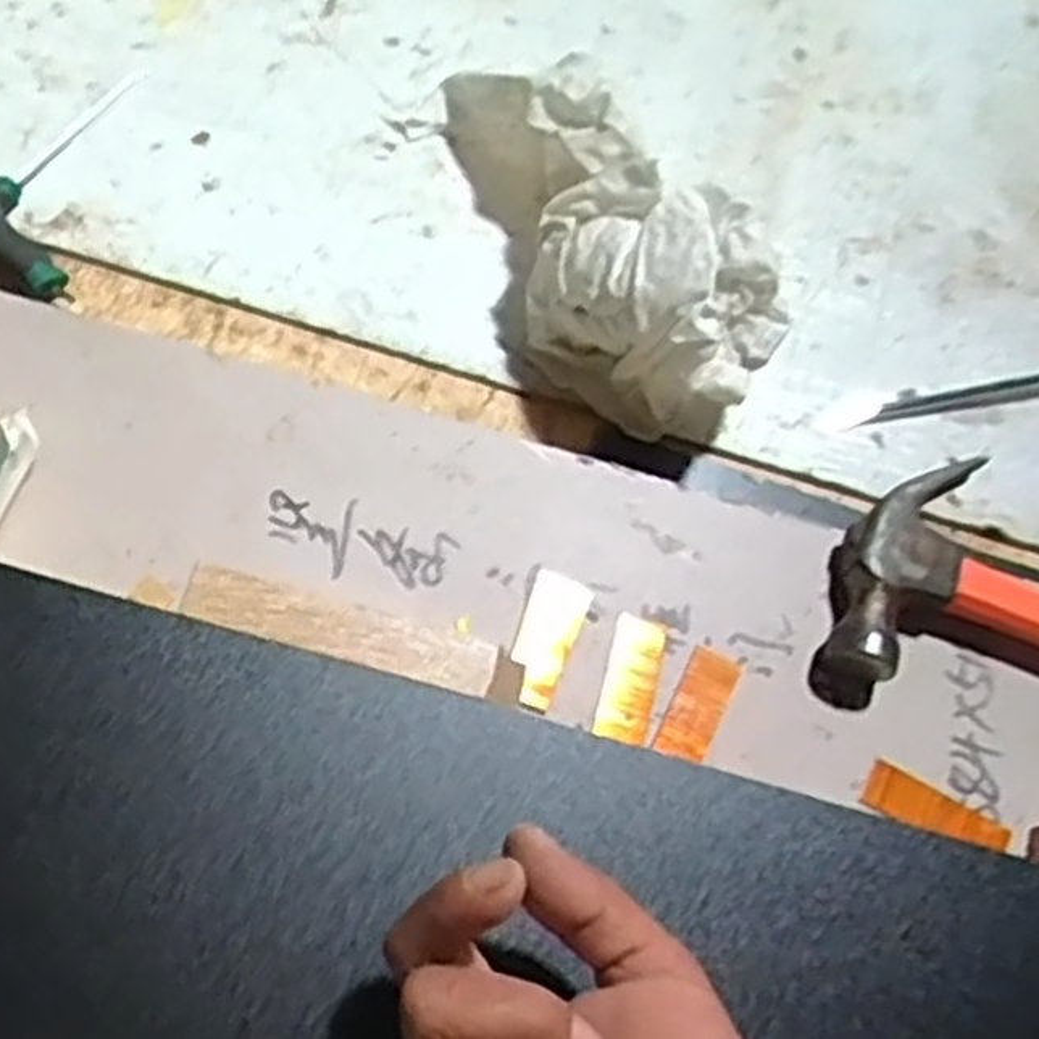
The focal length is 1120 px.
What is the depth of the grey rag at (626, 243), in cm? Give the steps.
Opposite edges: (445, 82), (761, 368)
Real size ≈ 18.1 cm
Apparent size = √((761 − 445)² + (368 − 82)²) = 426 px
Distance from the camera = focal length × real size / apparent size = 1120 × 18.1 / 426 = 47.6 cm
